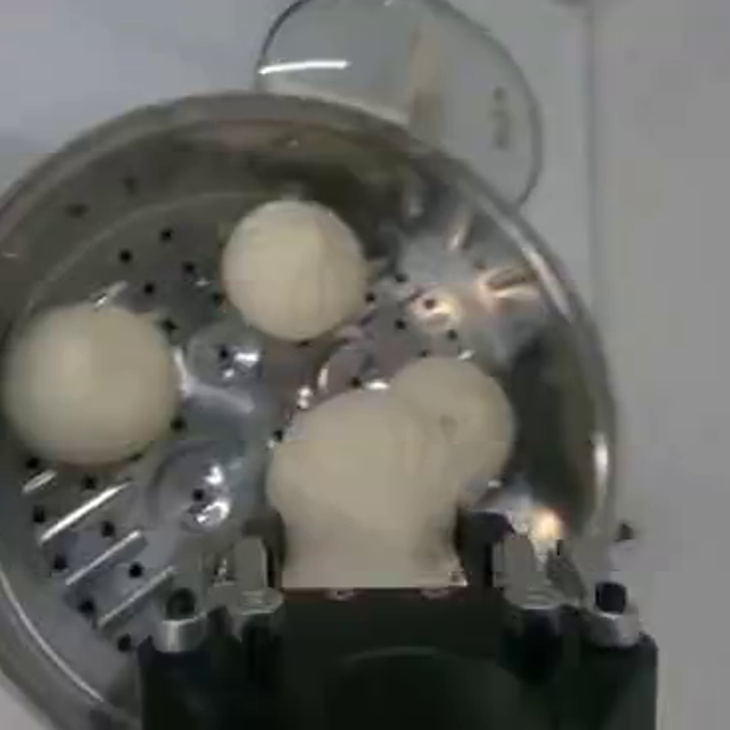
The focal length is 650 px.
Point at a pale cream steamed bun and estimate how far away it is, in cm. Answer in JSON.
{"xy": [88, 364], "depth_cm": 27.0}
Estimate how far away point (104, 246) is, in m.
0.34
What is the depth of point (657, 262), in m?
0.61
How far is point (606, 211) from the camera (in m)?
0.62
